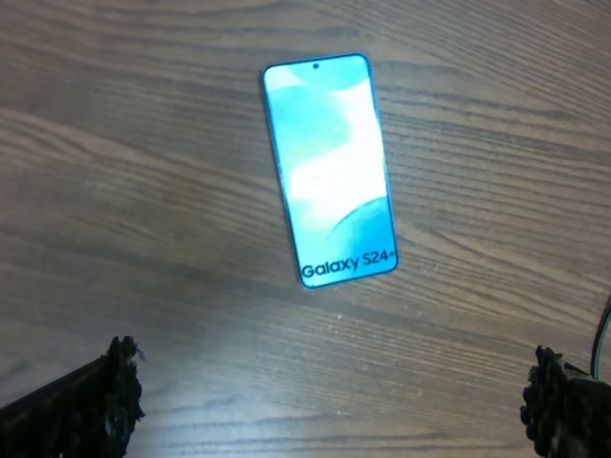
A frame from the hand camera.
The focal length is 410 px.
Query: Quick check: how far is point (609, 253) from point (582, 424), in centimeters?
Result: 33.7
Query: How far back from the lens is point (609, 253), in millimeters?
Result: 336
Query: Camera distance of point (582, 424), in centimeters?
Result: 7.3
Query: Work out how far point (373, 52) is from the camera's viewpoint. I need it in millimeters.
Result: 291
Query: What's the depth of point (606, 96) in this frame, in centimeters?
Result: 31.5
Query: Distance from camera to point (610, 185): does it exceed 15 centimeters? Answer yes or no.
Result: Yes
